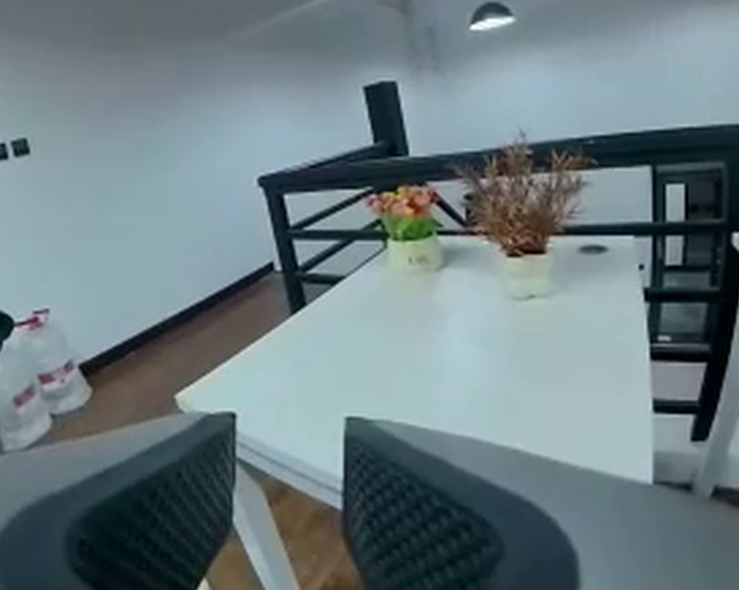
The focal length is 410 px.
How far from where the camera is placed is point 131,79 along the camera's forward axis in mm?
2227

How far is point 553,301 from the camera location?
2.474ft

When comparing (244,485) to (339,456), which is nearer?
(339,456)

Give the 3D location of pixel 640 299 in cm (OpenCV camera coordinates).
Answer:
(48.6, 2.1, 69.6)

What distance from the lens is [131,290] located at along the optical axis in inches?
98.80

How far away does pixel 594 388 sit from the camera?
0.524m

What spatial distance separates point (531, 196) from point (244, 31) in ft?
11.498

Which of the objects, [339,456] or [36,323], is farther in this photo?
[36,323]

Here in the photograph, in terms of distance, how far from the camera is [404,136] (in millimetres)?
2558

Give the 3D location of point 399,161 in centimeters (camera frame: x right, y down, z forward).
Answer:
(10.4, -43.1, 128.7)

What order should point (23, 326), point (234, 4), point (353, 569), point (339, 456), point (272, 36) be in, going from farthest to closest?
point (272, 36)
point (234, 4)
point (23, 326)
point (353, 569)
point (339, 456)

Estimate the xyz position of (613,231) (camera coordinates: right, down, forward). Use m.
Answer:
(0.644, -0.146, 1.017)

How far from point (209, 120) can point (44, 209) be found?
59.22 inches

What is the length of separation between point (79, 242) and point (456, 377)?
247.4 cm

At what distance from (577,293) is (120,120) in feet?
9.023

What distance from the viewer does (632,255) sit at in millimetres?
867

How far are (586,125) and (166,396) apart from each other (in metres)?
6.699

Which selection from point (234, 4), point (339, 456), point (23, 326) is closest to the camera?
point (339, 456)

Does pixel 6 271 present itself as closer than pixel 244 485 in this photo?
No

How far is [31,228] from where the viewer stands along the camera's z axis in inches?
72.79

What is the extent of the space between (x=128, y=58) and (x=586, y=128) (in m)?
6.373

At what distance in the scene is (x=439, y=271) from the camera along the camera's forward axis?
3.218 ft

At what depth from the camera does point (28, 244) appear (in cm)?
184.7
